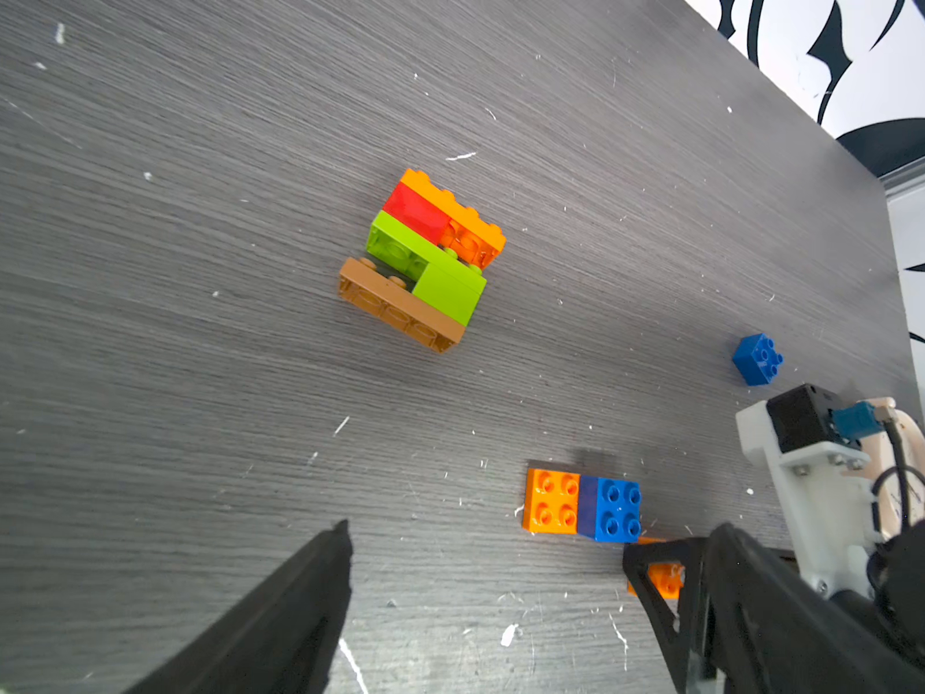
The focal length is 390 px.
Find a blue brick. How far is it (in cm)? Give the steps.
Pixel: (607, 497)
Edge pixels: (578, 507), (639, 511)
Span in the image = sqrt((639 - 578)^2 + (511 - 507)^2) = 61 px
Actual span: about 3.7 cm
Depth = focal length * actual span / span in the image = 390 * 3.7 / 61 = 23.7 cm
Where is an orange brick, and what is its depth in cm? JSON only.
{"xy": [550, 514], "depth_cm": 22.2}
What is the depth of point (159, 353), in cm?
16.6
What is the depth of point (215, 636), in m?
0.064
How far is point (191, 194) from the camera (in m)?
0.183
